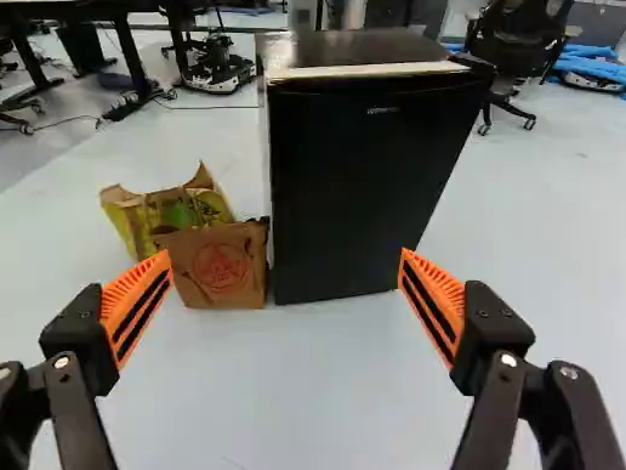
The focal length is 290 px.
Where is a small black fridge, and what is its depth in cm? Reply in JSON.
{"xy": [363, 175], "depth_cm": 67.5}
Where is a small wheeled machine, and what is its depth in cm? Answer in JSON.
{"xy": [216, 67], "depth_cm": 245.3}
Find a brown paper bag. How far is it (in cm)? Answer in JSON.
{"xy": [216, 266], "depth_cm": 94.0}
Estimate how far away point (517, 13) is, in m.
1.65
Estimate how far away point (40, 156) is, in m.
1.75
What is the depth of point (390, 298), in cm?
103.6
